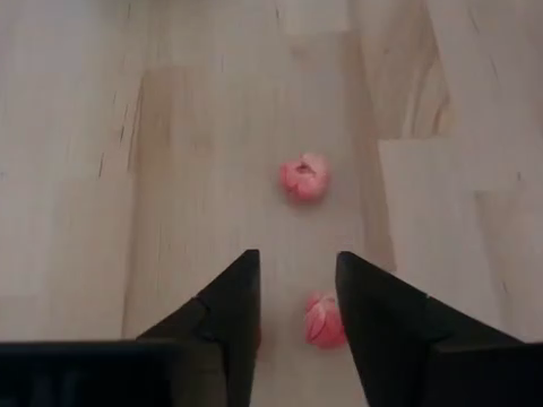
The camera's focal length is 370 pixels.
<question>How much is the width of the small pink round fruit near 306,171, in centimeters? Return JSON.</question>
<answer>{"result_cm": 2.5}</answer>
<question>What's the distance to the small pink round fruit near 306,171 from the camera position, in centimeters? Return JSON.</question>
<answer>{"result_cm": 18.6}</answer>
